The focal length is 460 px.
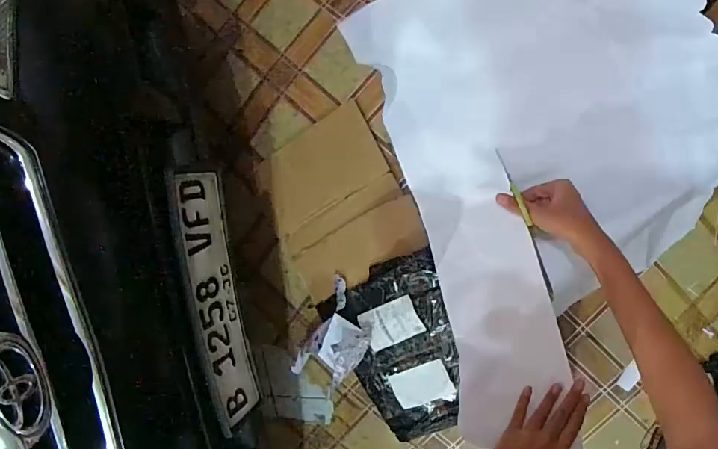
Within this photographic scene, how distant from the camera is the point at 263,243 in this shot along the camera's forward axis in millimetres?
1242

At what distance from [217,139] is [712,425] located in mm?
1294

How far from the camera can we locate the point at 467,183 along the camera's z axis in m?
0.57

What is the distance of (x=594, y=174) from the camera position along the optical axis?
1.709 feet

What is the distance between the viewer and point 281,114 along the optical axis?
3.959 feet

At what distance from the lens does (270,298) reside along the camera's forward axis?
1245 mm

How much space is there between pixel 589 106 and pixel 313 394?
1064mm

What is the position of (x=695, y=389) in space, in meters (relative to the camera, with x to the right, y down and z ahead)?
(0.287, 0.138, 0.299)

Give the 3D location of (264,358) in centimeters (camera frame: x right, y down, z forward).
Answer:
(-28.7, 37.4, 128.2)

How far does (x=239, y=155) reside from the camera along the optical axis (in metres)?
1.24

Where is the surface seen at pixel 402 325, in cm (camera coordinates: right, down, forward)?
(10.3, 24.3, 108.6)

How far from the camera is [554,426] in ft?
1.27

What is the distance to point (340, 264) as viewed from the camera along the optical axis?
1153 millimetres

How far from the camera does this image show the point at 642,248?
2.070 feet
